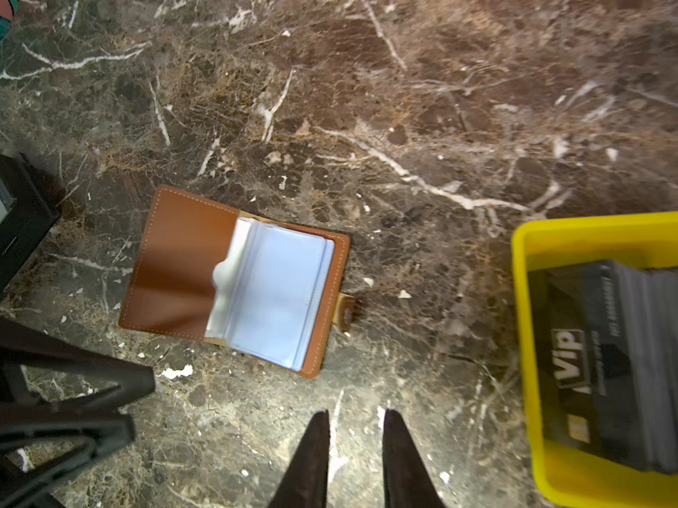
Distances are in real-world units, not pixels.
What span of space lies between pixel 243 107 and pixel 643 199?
324 millimetres

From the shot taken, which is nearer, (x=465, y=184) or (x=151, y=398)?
(x=465, y=184)

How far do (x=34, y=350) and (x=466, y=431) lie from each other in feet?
0.784

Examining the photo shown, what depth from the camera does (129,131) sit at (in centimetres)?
32.8

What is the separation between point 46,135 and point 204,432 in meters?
0.389

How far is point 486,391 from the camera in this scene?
0.585 feet

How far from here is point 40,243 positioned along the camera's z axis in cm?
33.5

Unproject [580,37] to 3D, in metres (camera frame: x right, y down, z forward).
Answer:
(0.177, -0.149, 0.205)

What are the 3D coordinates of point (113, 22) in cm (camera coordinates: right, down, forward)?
(-27.5, -26.5, 37.4)

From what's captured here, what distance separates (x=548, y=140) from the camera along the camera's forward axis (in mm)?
198

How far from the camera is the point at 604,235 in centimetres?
14.7

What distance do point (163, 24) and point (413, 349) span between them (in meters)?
0.426

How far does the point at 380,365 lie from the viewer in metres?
0.202

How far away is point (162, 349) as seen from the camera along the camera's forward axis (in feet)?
0.857

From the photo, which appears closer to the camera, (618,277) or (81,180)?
(618,277)

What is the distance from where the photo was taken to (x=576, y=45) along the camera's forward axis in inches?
8.05

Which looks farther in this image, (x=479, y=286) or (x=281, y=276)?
(x=281, y=276)
